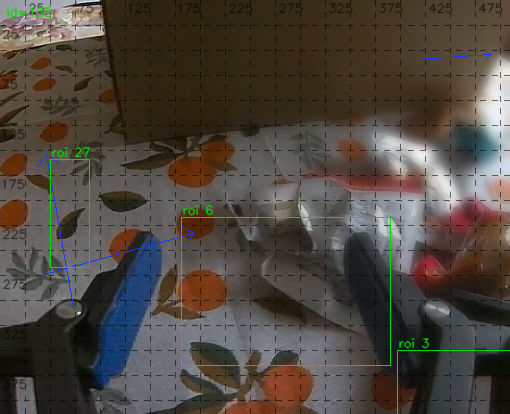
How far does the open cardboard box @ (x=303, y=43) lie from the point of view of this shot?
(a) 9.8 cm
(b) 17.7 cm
(b) 17.7 cm
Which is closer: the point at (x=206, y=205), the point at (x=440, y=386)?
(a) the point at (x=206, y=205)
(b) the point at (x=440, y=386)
(b) the point at (x=440, y=386)
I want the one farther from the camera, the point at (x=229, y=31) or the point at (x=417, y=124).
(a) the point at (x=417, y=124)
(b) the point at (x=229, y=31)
(a) the point at (x=417, y=124)
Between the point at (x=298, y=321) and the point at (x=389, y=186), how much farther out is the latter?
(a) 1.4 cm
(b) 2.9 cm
(b) 2.9 cm
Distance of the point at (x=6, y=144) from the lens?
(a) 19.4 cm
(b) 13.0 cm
(a) 19.4 cm
